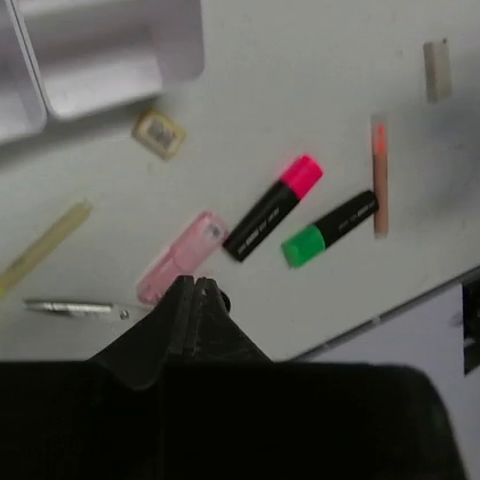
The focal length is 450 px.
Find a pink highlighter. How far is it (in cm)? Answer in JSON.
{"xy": [206, 233], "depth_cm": 35.0}
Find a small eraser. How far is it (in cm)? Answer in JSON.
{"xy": [156, 130], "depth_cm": 31.6}
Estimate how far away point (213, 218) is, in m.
0.351
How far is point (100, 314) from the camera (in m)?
0.333
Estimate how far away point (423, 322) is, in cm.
48.9
